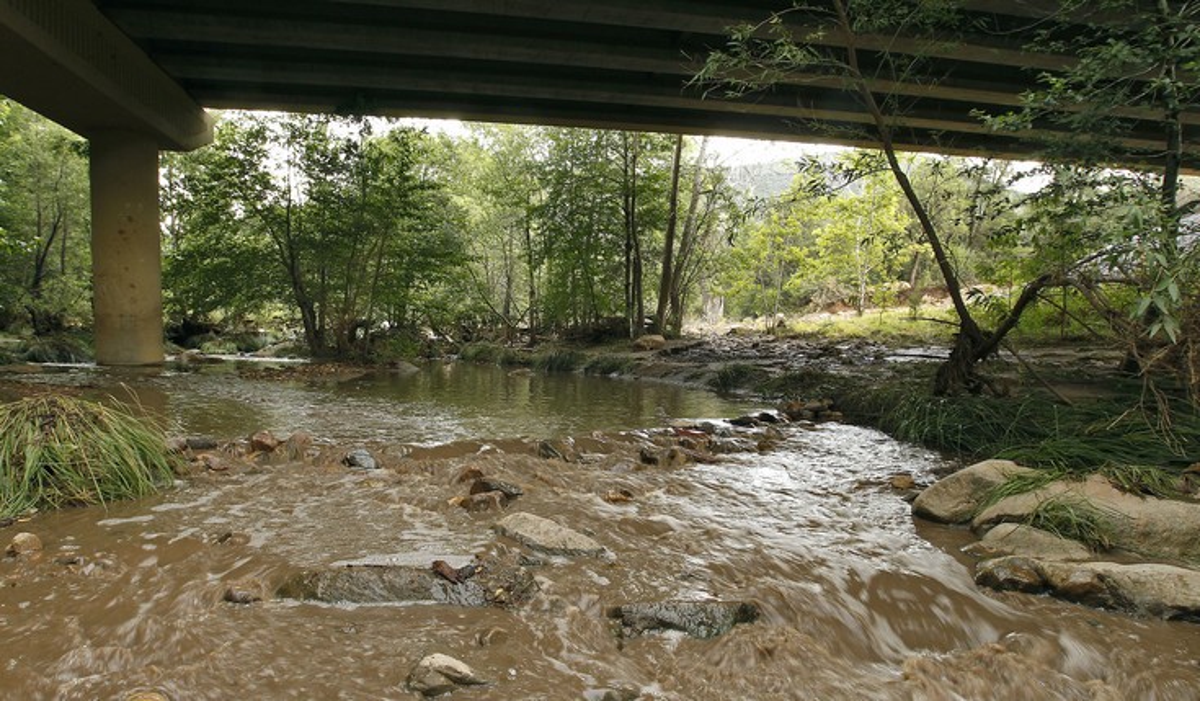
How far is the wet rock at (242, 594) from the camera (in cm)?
277.3
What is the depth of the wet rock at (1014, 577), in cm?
321.7
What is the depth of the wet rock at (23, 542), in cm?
314.6
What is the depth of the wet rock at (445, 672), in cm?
221.7
